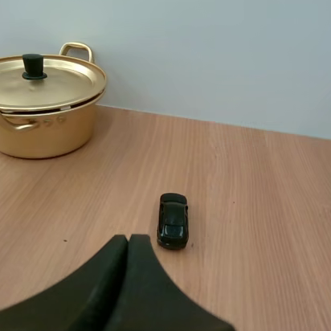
From this vantage point, how far off is the surface at [115, 191]? Reply in plain English.
329mm, roughly.
i need the depth for the black car @ [172, 220]
Reply in plain English.
Looks like 273mm.
What depth would a depth sensor at the camera report for the surface at [282, 227]? Reply in plain English.
Depth: 309mm.
Which is at less depth: the surface at [103, 123] or the surface at [165, 211]? Reply in plain English.
The surface at [165, 211], I think.
Quick sanity check: the surface at [4, 251] more than 400mm out from the camera? True or false?
false
